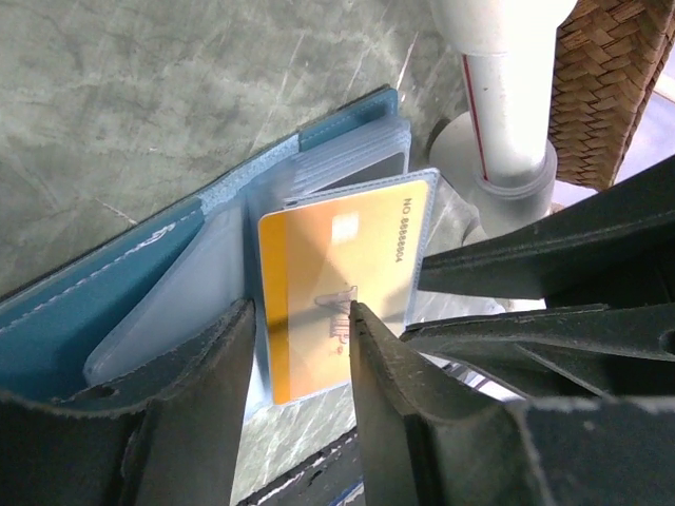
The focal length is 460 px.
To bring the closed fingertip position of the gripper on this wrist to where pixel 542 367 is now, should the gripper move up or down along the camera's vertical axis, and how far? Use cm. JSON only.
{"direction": "down", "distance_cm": 2.5}

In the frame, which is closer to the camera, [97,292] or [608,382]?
[97,292]

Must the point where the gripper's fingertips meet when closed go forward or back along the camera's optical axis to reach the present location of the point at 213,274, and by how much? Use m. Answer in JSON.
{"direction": "back", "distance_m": 0.026}

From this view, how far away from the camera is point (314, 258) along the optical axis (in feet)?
0.451

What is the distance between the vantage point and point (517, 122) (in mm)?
146

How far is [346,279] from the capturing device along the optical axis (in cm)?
14.8

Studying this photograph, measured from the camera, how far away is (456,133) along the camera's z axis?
22.0 centimetres

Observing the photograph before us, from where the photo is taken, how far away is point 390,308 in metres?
0.167

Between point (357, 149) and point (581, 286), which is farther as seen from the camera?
point (581, 286)

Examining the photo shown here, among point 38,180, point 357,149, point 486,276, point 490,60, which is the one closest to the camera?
point 38,180

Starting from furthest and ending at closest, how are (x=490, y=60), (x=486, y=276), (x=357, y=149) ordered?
(x=486, y=276) → (x=357, y=149) → (x=490, y=60)

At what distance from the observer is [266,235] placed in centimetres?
12.5

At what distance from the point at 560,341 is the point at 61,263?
0.139 meters

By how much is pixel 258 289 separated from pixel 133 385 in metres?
0.067

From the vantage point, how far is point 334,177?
133 millimetres

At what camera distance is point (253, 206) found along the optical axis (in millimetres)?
126

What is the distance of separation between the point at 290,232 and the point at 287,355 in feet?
0.167

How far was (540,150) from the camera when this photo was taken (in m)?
0.172

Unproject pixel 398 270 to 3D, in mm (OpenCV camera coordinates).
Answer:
(20, 6, 156)

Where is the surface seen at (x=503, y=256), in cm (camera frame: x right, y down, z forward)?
(5.7, 0.1, 15.8)

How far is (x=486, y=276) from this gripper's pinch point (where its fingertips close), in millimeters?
70

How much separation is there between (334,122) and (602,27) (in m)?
0.126

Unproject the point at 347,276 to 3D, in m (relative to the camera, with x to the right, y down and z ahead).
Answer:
(0.003, 0.008, 0.148)

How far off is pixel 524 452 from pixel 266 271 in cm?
10.6

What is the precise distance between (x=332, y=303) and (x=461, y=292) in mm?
57

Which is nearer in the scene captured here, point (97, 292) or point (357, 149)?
point (97, 292)

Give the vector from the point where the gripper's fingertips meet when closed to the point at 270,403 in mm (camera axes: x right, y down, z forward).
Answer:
(-15, 44, 39)
